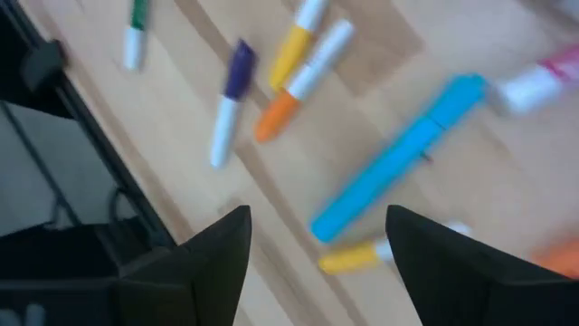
Moving the light-blue marker at (463,93) which way, right or left, would make it less off-centre in the picture?

left

Sweeping your eyes across the image from left to right, which do you reach first, the light-blue marker at (463,93) or the green-capped marker at (136,30)?

the green-capped marker

With the photo rotated by two full turns, is the green-capped marker at (136,30) to the left or right of the orange marker at (276,117)?

left

